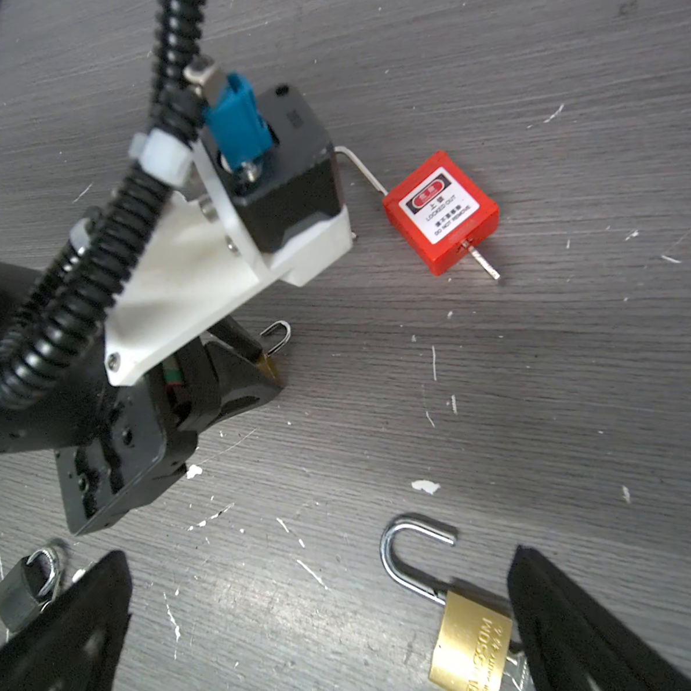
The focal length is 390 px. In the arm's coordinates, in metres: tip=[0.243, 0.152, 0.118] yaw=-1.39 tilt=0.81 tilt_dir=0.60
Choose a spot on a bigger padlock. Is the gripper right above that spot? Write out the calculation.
Bigger padlock: pixel (468, 648)
Spot straight below the gripper: (406, 510)
Gap right in the picture ≈ 0.025 m
Gap up in the picture ≈ -0.048 m
Picture right, in the arm's axes = (cos(yaw), sin(yaw)) = (cos(-1.39), sin(-1.39)) = (0.180, -0.984)
Picture up, in the arm's axes = (-sin(yaw), cos(yaw)) = (0.984, 0.180)
Move = gap right × picture right + gap up × picture up = 0.025 × (0.180, -0.984) + (-0.048) × (0.984, 0.180) = (-0.043, -0.033) m
Target = tip + move = (0.243, 0.152) + (-0.043, -0.033) = (0.200, 0.119) m
Distance to move = √((-0.043)² + (-0.033)²) = 0.054 m
Lined up (within 0.02 m)? 0.054 ≥ 0.02, so no
